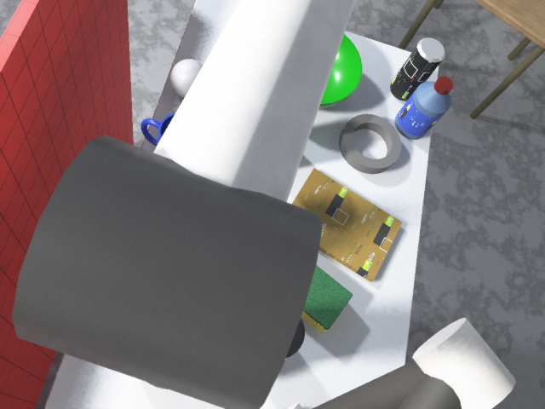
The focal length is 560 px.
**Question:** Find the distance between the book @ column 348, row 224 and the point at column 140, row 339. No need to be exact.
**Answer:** They're about 77 centimetres apart.

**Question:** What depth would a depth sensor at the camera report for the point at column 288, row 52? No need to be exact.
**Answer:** Maybe 29 centimetres.

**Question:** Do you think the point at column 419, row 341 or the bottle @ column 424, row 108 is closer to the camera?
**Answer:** The nearer one is the bottle @ column 424, row 108.

